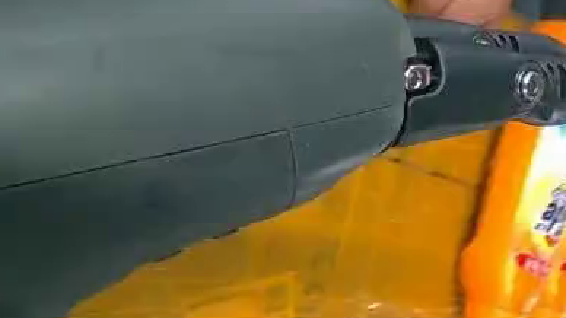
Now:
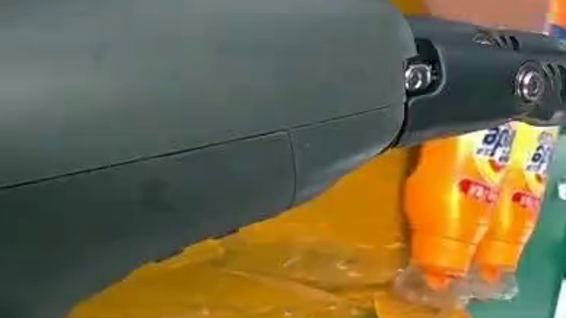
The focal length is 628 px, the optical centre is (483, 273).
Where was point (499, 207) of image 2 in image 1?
[549, 278]
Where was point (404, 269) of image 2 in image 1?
out of view
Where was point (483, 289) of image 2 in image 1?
out of view
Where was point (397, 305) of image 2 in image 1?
out of view
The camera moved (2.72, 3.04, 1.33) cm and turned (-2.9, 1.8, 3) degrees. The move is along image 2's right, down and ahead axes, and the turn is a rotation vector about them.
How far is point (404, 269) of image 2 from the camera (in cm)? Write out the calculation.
In image 1: out of view, so can't triangulate
Depth ≈ 54.9 cm
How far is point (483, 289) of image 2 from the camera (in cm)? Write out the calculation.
In image 1: out of view, so can't triangulate
Depth ≈ 61.3 cm
